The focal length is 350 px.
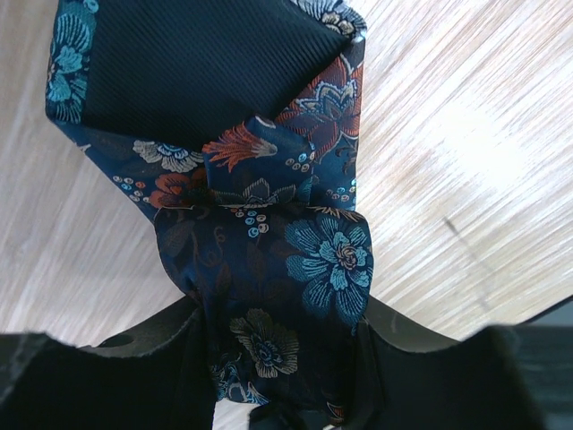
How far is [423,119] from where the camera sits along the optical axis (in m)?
0.116

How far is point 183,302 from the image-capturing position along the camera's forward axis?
92 mm

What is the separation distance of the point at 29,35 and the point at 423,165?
124 mm

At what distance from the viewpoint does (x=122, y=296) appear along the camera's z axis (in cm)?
15.5

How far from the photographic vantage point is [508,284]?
0.211 meters

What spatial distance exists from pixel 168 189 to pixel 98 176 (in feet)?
0.085

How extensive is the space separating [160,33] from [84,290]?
11.5cm

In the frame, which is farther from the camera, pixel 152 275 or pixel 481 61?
pixel 152 275

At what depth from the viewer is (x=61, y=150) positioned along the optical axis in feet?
0.334

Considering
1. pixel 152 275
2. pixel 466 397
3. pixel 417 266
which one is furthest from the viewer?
pixel 417 266

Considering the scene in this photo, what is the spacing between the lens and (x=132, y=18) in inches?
3.06

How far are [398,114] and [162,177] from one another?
0.076 m

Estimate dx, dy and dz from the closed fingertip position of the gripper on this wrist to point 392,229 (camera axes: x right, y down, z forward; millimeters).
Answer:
(50, -13, 5)

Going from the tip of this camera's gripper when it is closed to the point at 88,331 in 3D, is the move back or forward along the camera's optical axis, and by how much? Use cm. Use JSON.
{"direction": "forward", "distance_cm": 2.1}

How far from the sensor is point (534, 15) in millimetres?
98

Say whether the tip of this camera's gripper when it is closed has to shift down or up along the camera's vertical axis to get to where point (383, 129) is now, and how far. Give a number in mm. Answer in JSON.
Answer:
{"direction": "up", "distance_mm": 47}

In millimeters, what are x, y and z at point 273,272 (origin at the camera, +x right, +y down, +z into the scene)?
(-4, 15, 92)

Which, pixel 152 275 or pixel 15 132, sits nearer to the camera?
pixel 15 132

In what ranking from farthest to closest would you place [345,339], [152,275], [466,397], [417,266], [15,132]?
[417,266]
[152,275]
[15,132]
[345,339]
[466,397]

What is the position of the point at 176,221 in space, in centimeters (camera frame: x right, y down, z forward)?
(-3.2, 0.1, 10.2)

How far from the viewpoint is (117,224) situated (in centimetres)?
12.6

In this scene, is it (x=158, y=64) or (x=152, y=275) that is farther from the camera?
(x=152, y=275)

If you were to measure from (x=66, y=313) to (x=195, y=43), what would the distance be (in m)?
0.138

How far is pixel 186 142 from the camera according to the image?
96 mm

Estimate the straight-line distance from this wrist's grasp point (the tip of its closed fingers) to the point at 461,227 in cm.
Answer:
8.6

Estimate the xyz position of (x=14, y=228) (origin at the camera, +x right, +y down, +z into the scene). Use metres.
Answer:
(-0.093, 0.004, 0.119)

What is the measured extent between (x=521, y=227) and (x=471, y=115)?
84 millimetres
